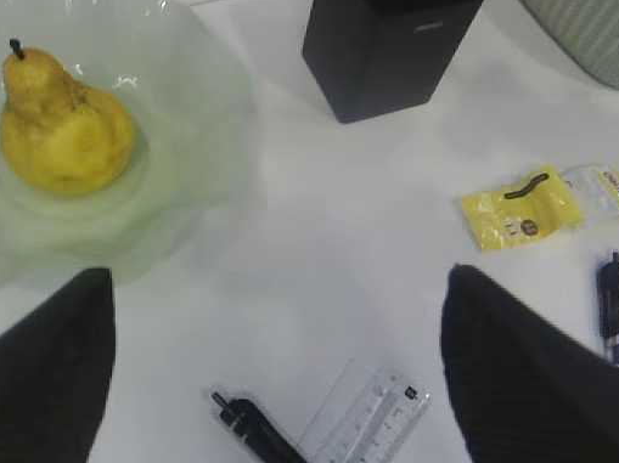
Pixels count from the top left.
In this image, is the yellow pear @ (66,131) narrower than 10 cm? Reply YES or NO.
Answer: YES
